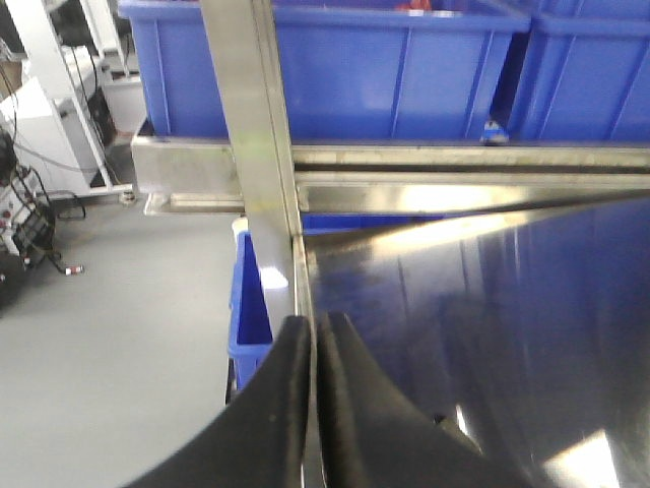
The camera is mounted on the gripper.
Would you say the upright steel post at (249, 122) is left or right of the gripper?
left

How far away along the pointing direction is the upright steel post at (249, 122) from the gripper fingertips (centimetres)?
44.0cm

